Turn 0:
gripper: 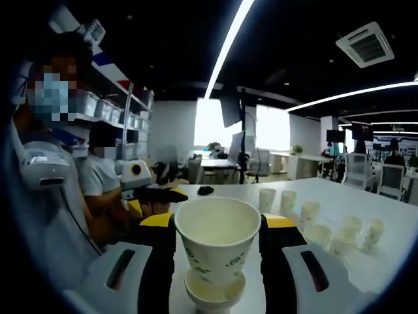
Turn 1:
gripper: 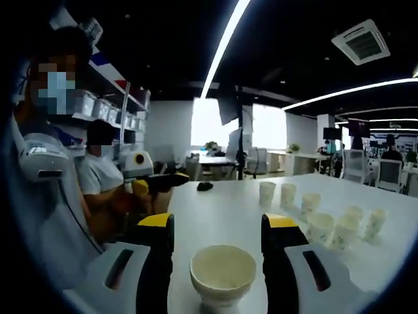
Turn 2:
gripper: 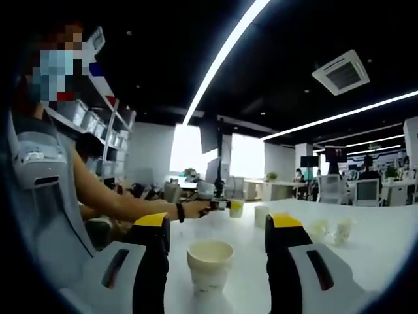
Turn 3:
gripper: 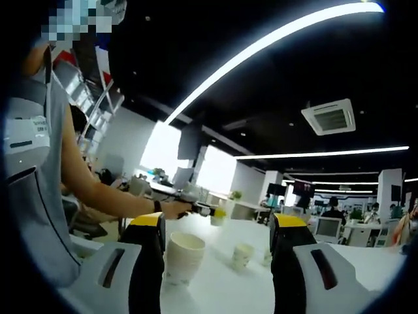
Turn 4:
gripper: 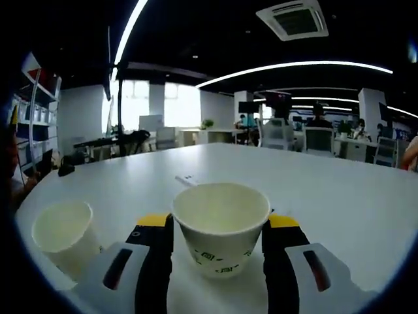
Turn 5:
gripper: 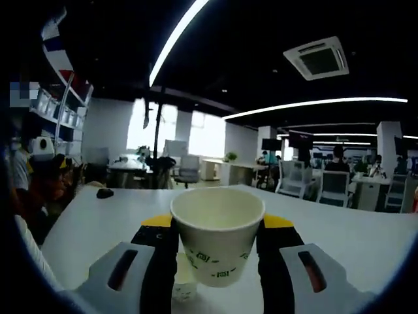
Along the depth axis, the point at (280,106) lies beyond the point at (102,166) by 4.8 feet.
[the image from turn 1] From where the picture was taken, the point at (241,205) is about 1.7 feet away.
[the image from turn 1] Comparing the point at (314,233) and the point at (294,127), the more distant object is the point at (294,127).
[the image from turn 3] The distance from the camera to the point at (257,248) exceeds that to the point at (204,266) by 0.7 feet.
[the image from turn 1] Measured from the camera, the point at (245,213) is 1.5 feet away.
